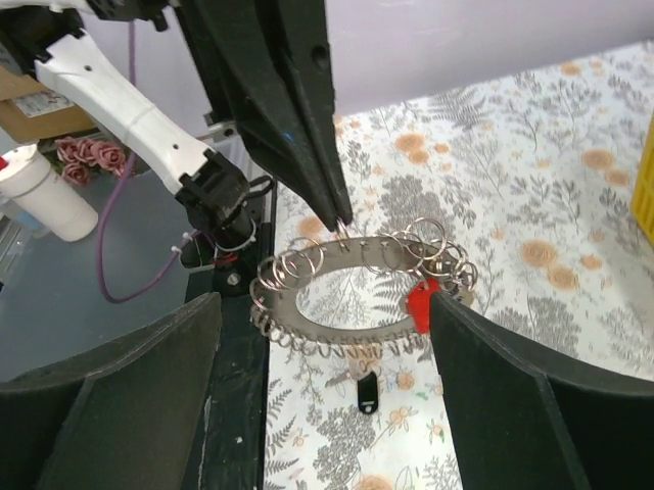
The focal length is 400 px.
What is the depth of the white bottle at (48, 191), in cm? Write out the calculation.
Real span ≈ 7.4 cm
Opposite edges: (28, 210), (63, 179)
Span in pixels = sqrt((63 - 28)^2 + (210 - 179)^2) = 47 px
Depth = focal length * real span / span in pixels = 400 * 7.4 / 47 = 63.0 cm
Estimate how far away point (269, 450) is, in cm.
41.5
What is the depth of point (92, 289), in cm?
63.8
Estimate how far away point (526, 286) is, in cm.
45.4
